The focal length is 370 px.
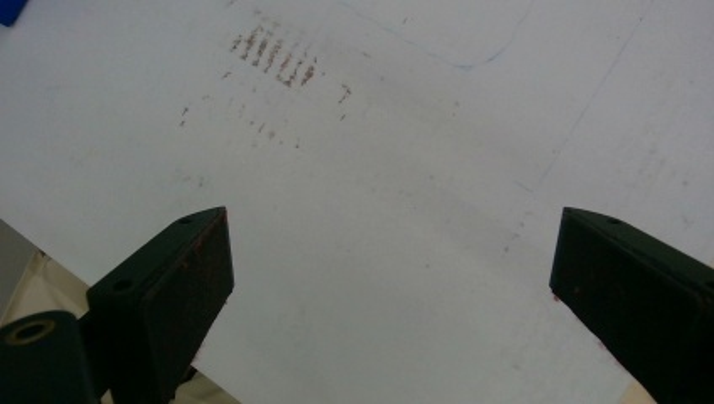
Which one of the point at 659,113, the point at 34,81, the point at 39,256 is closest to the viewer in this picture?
the point at 659,113

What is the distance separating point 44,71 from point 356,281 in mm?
333

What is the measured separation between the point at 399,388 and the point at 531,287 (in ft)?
0.40

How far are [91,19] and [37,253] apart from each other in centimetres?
25.9

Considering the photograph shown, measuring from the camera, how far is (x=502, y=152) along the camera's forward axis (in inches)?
10.69

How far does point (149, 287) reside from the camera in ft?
0.20

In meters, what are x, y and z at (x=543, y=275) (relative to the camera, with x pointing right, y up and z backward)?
(0.135, -0.053, -0.264)

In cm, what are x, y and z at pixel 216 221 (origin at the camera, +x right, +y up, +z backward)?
(-3.2, -0.5, -8.5)

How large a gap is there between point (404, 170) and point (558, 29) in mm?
154

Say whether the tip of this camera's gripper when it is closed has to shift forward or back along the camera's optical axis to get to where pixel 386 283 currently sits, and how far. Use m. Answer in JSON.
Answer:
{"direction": "forward", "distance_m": 0.167}

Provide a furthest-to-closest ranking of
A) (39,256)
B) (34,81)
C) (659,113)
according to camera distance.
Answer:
(39,256) > (34,81) > (659,113)

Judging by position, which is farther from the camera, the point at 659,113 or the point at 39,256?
the point at 39,256

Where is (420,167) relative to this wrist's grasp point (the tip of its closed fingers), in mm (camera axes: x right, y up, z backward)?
(40, 33, -167)

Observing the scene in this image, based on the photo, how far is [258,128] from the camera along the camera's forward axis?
11.69 inches

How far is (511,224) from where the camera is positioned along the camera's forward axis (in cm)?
26.9

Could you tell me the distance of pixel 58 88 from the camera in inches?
12.70

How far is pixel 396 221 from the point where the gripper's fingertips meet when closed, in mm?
169

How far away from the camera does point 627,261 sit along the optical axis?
0.236 ft

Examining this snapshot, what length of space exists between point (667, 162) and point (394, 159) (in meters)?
0.19

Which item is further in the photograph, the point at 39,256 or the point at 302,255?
the point at 39,256

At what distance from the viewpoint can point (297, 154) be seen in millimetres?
292

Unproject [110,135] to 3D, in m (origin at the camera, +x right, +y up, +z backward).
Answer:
(-0.213, 0.057, -0.314)

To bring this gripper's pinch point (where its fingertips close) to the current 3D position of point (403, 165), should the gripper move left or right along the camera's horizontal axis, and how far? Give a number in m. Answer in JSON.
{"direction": "right", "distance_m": 0.027}

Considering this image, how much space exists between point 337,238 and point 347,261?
2.0 cm

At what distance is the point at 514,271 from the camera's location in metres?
0.27

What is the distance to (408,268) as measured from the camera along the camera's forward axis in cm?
27.7

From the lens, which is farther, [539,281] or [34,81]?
[34,81]
